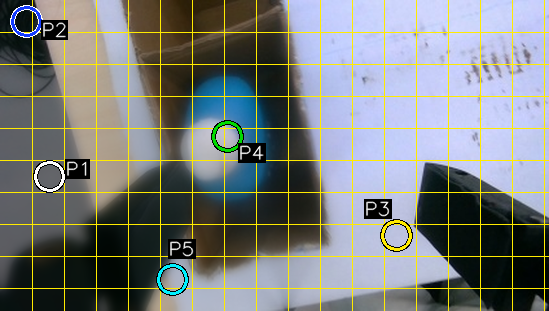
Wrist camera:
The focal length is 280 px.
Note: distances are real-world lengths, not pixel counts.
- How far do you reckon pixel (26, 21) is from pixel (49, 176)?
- 58.3 centimetres
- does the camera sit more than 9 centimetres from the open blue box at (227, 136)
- yes
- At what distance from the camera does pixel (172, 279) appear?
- 36.5 centimetres
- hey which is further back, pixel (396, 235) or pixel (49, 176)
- pixel (49, 176)
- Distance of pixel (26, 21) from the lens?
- 103.0 centimetres
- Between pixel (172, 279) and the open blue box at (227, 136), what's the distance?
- 29.8 centimetres
